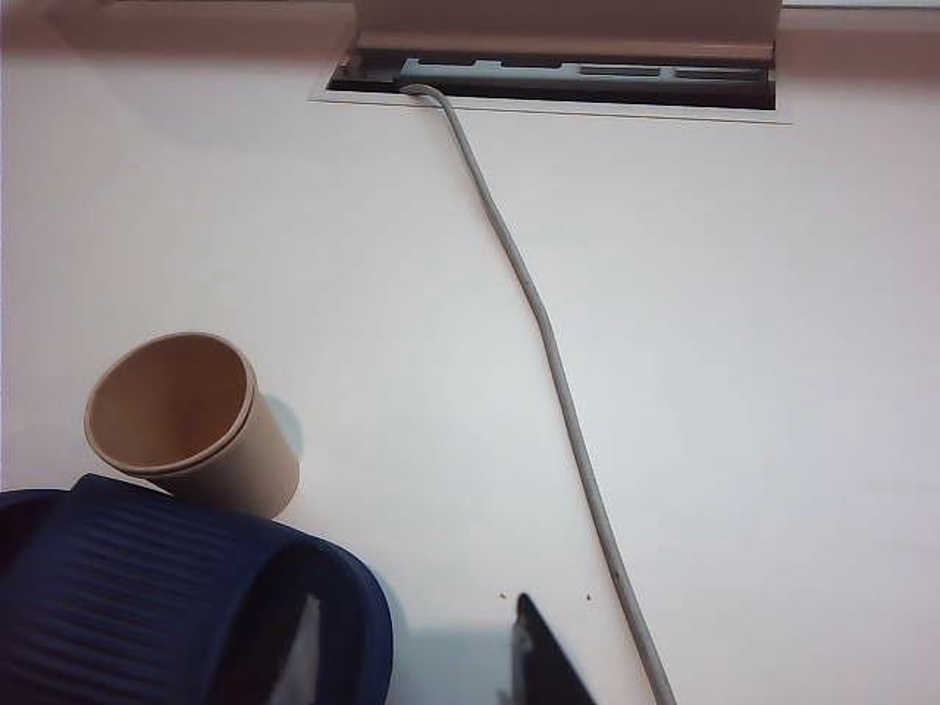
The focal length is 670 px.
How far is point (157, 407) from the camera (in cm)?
34.1
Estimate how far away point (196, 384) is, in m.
0.345
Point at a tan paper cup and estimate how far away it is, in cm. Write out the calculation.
Position in the image: (193, 419)
Edge pixels: (100, 377), (294, 453)
Span in pixels = sqrt((294 - 100)^2 + (453 - 377)^2) = 208 px
Actual span ≈ 10.3 cm
Distance = focal length * actual span / span in pixels = 670 * 10.3 / 208 = 33.2 cm
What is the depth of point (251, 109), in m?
0.593
